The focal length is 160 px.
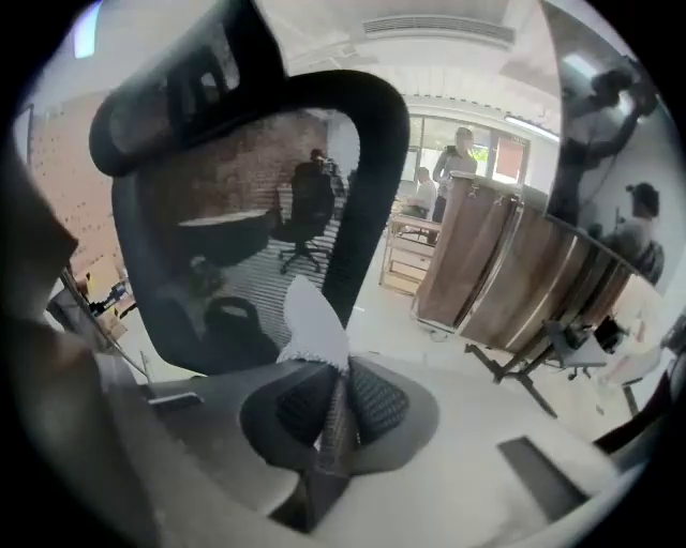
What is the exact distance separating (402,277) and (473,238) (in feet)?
2.938

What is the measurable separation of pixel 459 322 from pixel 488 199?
2.257 ft

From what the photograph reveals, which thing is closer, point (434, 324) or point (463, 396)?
point (463, 396)

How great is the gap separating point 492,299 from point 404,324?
0.596 meters

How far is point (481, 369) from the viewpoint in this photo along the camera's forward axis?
0.728 metres

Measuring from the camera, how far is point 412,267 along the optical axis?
5.057 feet

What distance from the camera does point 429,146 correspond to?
2.589m

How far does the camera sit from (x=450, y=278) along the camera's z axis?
777 mm

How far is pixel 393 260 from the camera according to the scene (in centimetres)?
160.5

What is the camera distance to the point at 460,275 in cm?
73.8

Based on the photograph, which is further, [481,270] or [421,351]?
[421,351]

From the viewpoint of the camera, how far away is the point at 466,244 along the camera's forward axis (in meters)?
0.660

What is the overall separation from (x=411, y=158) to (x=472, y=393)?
3.928m

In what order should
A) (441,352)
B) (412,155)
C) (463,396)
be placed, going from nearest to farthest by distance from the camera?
(463,396)
(441,352)
(412,155)

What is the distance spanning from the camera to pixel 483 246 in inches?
24.10

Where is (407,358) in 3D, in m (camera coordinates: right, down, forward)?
(0.386, 0.505, 0.874)

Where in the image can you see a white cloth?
[312,323]

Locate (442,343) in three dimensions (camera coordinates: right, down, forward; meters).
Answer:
(0.665, 0.467, 0.949)
